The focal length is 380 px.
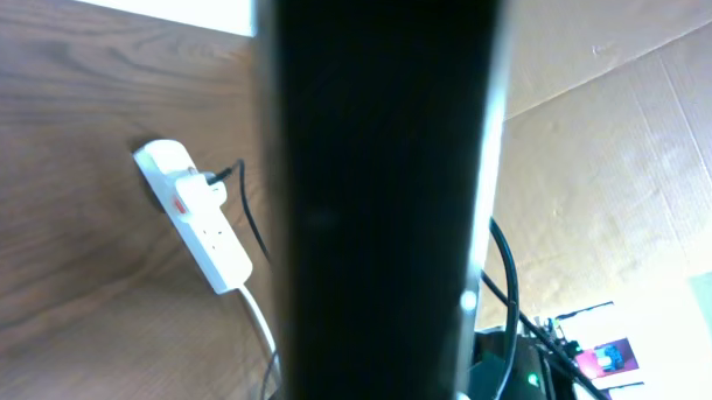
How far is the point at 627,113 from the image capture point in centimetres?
63.3

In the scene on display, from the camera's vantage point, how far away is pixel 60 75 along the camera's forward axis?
42.4 centimetres

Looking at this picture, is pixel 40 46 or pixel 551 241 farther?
pixel 551 241

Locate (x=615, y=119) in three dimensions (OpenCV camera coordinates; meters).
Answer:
(0.452, -0.140, 0.642)

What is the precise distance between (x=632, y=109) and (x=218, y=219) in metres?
0.688

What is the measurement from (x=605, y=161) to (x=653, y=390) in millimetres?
2836

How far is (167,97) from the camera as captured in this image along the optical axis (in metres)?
0.549

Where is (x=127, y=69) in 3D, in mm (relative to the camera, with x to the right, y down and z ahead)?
(-303, -174, 507)

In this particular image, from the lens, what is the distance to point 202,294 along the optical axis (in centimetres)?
46.8

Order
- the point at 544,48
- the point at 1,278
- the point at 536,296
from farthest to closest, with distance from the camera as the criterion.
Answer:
the point at 536,296, the point at 544,48, the point at 1,278

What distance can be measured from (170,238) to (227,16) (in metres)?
0.461

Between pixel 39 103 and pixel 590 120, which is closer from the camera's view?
pixel 39 103

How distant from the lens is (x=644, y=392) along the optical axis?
2478 mm

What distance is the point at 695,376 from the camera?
301.3 cm

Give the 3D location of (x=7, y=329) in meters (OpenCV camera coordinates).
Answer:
(-0.274, 0.102, 0.304)

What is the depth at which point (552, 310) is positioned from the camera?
0.779 meters

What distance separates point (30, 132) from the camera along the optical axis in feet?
1.230

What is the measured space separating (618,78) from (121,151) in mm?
754

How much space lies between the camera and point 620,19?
59.8 centimetres

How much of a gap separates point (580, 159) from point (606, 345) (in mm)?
2240

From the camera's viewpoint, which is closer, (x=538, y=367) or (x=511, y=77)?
(x=538, y=367)

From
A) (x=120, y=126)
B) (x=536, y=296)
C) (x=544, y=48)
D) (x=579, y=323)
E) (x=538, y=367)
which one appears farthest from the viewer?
(x=579, y=323)

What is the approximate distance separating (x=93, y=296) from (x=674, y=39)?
85.5cm
